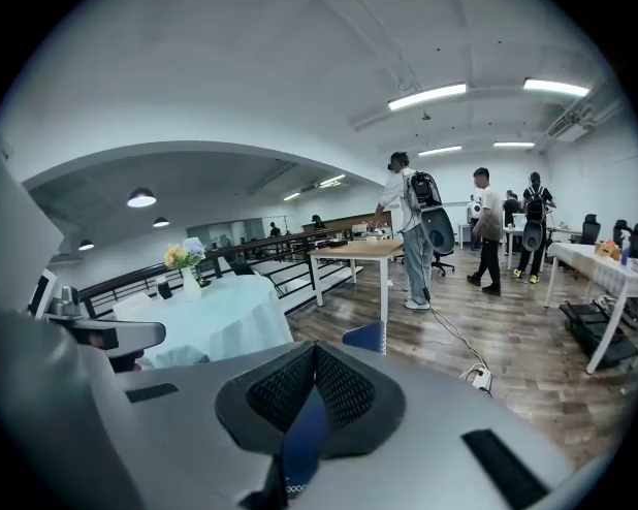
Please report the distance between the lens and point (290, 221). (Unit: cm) Around 624.7 cm.
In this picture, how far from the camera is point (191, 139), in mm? It's roughly 1083 mm from the lens.
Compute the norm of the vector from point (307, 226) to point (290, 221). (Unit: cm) It's about 71.3 cm.
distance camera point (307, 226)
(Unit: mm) Estimated at 6238 mm.
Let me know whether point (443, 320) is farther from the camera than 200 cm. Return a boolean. False
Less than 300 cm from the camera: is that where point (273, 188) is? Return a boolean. False
